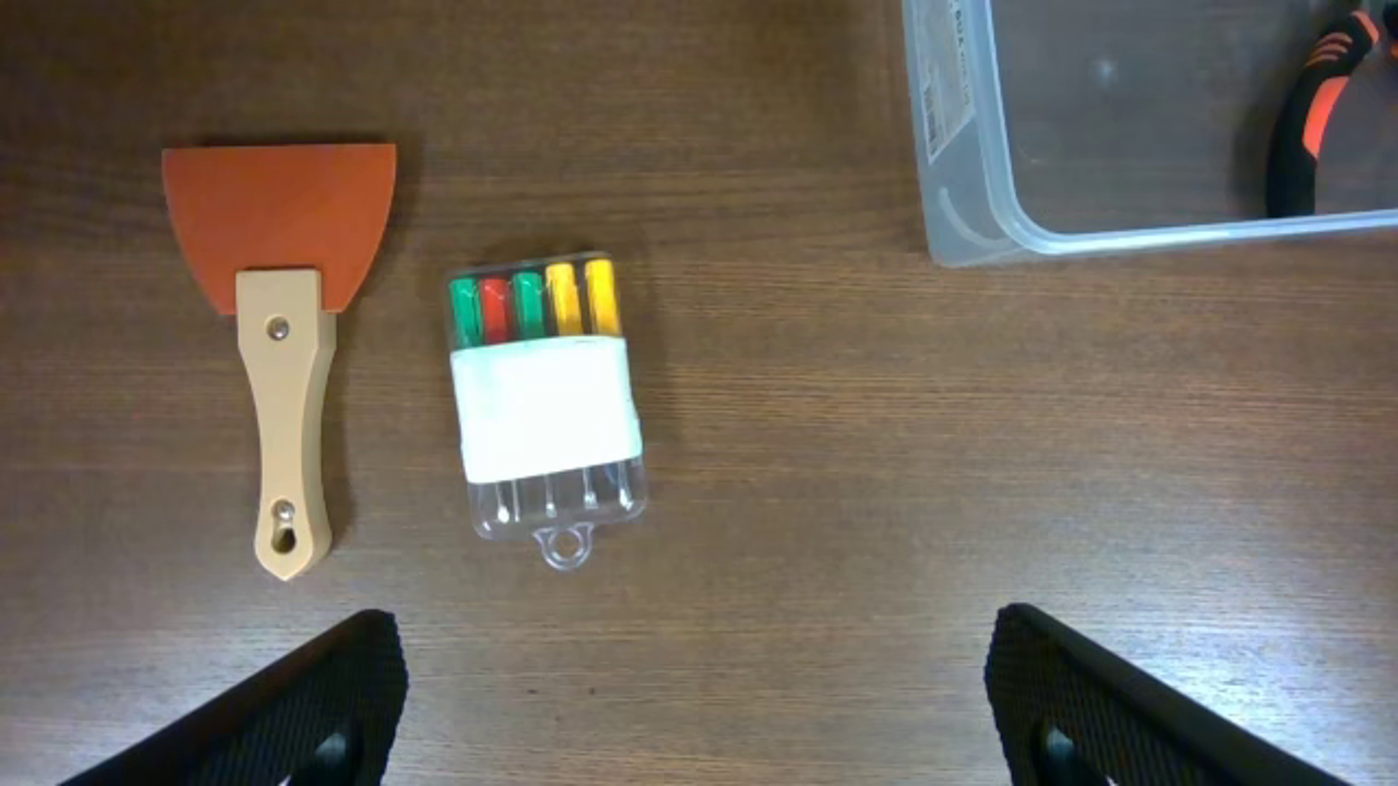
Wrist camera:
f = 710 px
Q: Does the matt orange blade lie within pixel columns 0 to width / 2? Return JSON.
A: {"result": "yes"}
Q: For a loop over y counting up from 0 in top-left-origin pixel coordinates, which is reached first, the wooden handle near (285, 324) or the matt orange blade? Return JSON.
A: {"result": "the matt orange blade"}
Q: Were the photo printed and hung upside down on a wall, which of the wooden handle or the matt orange blade would be seen nearer the floor? Return JSON.
A: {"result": "the matt orange blade"}
